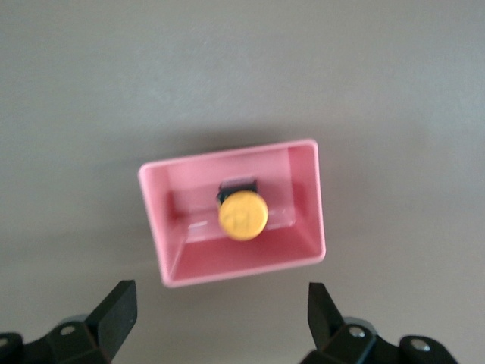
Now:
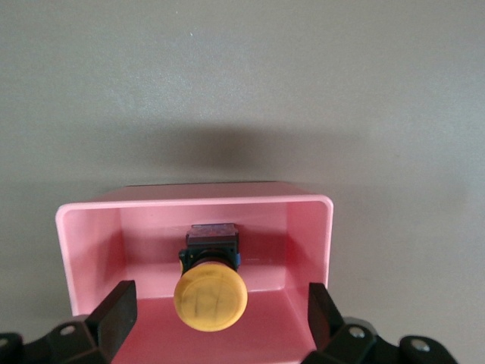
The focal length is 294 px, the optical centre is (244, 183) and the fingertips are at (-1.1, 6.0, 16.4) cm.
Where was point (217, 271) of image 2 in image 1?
[245, 195]
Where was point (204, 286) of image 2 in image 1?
[238, 206]
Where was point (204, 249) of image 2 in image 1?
[234, 190]
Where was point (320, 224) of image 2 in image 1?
[311, 161]
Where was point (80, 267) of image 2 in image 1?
[157, 207]
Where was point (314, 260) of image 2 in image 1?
[310, 189]
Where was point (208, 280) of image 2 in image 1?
[240, 202]
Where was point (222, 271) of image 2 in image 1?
[249, 195]
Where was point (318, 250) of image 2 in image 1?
[312, 181]
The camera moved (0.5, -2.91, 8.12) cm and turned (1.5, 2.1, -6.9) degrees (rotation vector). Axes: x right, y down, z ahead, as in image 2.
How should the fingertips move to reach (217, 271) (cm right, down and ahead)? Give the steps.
Same point in image 1: (245, 195)
Lens distortion: small
Without the rotation = (245, 195) rotated by (-1.5, -2.1, 6.9) degrees = (232, 202)
Shift in y = 202 - 271 = -69 px
Pixels from centre = 202 - 183 = 19 px
Depth = (focal length * move down - pixels from centre * move ahead) / shift = (294 * (-2.91) - 19 * 8.12) / (-69) = (-855.54 - 154.28) / (-69) = -1009.82 / (-69) = 14.6 cm
Right of the camera = (x - centre x) * depth / focal length = (217 - 244) * 14.6 / 294 = -1.3 cm
Down from the camera = (y - centre y) * depth / focal length = (271 - 183) * 14.6 / 294 = 4.4 cm
Offset = (right, down, depth) - fingertips = (-1.3, 4.4, 14.6) - (-1.1, 6.0, 16.4) = (-0.2, -1.6, -1.8) cm
Between the fingers? maybe
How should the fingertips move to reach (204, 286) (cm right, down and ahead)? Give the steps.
Same point in image 1: (238, 206)
Lens distortion: small
Without the rotation = (238, 206) rotated by (-1.5, -2.1, 6.9) degrees = (224, 212)
Shift in y = 212 - 286 = -74 px
Pixels from centre = 212 - 183 = 29 px
Depth = (focal length * move down - pixels from centre * move ahead) / shift = (294 * (-2.91) - 29 * 8.12) / (-74) = (-855.54 - 235.48) / (-74) = -1091.02 / (-74) = 14.7 cm
Right of the camera = (x - centre x) * depth / focal length = (204 - 244) * 14.7 / 294 = -2.0 cm
Down from the camera = (y - centre y) * depth / focal length = (286 - 183) * 14.7 / 294 = 5.1 cm
Offset = (right, down, depth) - fingertips = (-2.0, 5.1, 14.7) - (-1.1, 6.0, 16.4) = (-0.9, -0.9, -1.7) cm
Between the fingers? yes
